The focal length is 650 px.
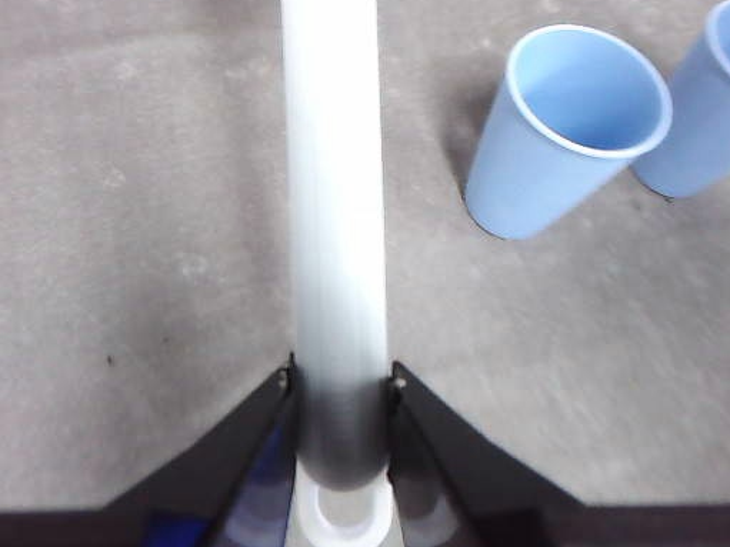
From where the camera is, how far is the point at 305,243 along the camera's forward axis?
4.68 inches

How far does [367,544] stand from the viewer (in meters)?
0.13

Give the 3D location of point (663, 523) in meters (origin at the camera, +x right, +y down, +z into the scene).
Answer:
(0.026, 0.021, 0.057)

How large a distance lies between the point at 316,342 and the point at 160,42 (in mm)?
372

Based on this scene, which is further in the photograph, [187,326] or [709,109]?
[709,109]

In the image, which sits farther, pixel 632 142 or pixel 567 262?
pixel 567 262

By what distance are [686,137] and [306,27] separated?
34.7 centimetres

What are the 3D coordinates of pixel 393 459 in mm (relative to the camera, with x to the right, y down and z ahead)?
(5, 34, 120)

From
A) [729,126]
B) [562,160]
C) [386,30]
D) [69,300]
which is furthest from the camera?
[386,30]

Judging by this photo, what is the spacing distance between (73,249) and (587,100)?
29.7 cm

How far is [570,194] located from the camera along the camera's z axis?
345 millimetres

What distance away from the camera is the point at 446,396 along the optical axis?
0.35 m

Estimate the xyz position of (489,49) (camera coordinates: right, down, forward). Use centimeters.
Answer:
(9.1, -16.5, 47.7)

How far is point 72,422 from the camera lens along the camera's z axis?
312 mm

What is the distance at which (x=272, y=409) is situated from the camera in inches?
4.27

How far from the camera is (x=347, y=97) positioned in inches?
4.53

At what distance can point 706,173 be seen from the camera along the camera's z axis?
0.41 meters

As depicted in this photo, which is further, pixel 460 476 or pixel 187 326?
pixel 187 326

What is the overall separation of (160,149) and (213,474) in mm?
336

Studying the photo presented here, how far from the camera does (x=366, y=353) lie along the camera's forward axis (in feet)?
0.40

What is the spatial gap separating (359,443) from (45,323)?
0.868 ft

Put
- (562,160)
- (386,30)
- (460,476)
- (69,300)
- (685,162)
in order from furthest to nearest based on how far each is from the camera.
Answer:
(386,30)
(685,162)
(69,300)
(562,160)
(460,476)

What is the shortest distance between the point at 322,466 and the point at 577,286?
1.005 feet
